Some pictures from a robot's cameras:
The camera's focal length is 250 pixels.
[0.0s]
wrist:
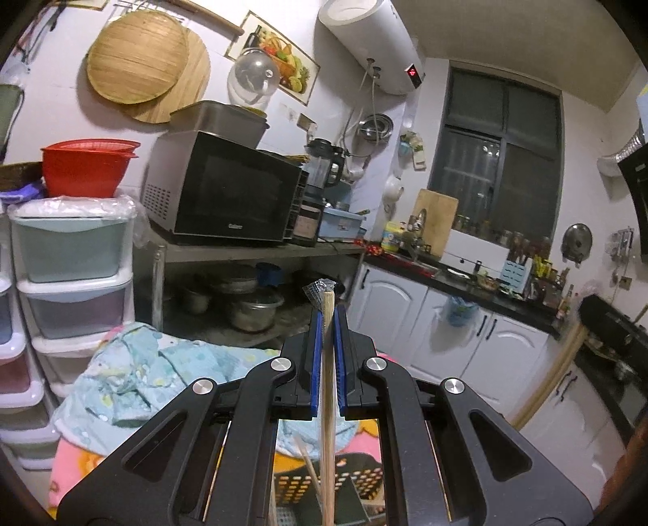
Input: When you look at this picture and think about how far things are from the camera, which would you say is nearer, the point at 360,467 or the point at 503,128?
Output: point at 360,467
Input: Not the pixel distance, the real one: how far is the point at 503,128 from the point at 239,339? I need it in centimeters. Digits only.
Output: 241.2
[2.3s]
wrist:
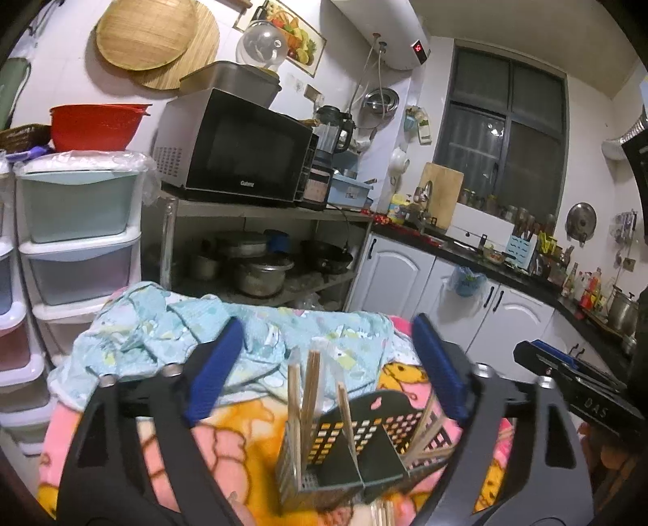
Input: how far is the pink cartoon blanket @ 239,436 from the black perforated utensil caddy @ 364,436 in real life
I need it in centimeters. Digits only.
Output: 16.5
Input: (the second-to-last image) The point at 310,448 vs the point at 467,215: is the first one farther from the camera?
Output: no
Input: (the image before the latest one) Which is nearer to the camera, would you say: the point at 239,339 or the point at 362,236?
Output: point at 239,339
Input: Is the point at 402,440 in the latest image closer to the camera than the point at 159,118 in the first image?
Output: yes
